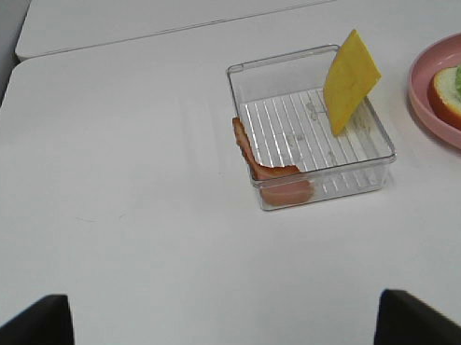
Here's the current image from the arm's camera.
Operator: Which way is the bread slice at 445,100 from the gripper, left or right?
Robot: right
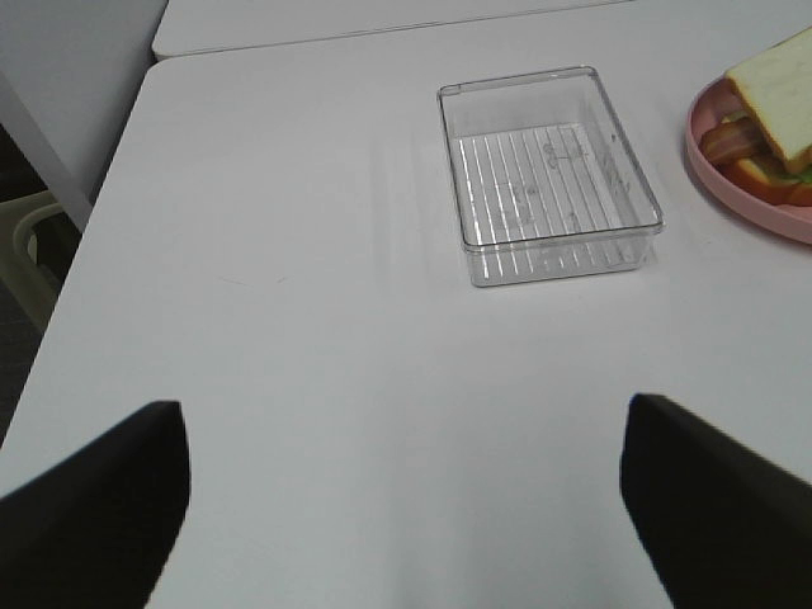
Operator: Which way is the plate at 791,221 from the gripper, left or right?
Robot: right
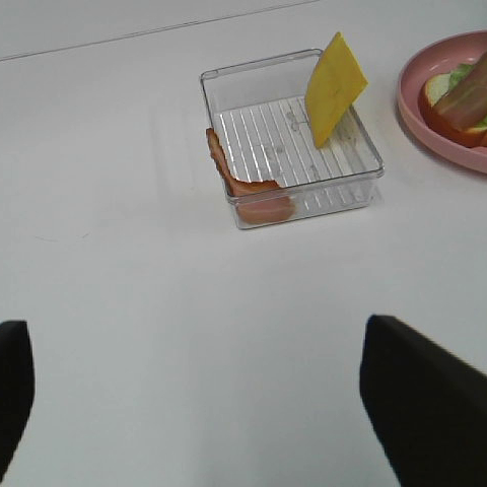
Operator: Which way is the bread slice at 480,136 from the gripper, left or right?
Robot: right
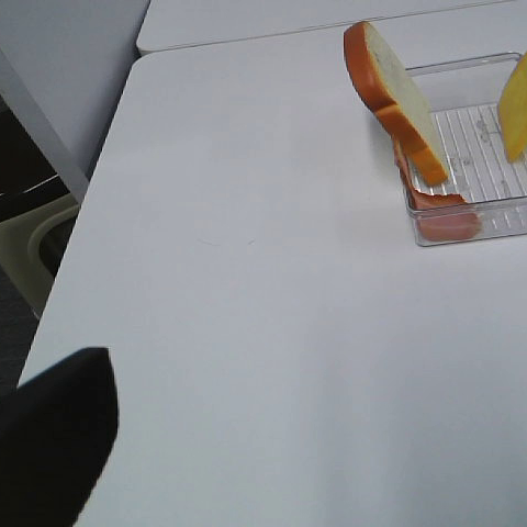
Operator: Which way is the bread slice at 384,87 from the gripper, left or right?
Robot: right
